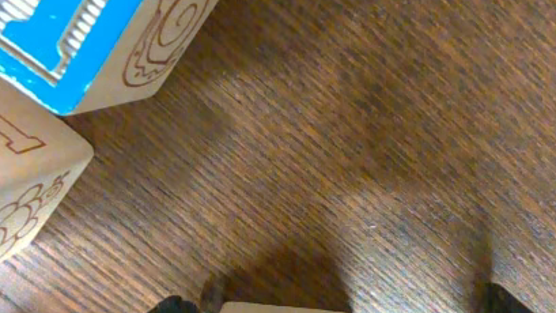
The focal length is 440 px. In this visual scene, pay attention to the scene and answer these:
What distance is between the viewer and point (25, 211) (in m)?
0.09

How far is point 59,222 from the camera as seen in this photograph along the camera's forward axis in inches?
4.05

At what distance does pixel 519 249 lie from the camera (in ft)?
0.30

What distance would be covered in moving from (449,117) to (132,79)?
6.0 centimetres

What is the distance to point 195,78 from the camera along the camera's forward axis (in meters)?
0.09

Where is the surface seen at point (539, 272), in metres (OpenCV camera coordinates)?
(0.057, 0.025, 0.091)

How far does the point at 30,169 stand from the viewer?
0.08m

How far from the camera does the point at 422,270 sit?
0.09m

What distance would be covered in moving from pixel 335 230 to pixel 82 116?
5.8 centimetres

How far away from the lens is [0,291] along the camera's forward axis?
0.11m

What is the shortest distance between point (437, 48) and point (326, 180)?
0.113 feet

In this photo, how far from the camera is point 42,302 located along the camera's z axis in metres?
0.11

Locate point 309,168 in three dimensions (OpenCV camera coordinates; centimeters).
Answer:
(0.7, 0.2, 9.3)

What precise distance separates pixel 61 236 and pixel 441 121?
87 mm

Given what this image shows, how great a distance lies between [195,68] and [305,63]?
0.02 meters

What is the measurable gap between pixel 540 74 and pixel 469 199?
0.03 m

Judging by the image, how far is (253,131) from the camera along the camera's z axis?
9.3 centimetres

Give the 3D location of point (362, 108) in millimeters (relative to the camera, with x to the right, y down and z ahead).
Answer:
(17, -10, 88)
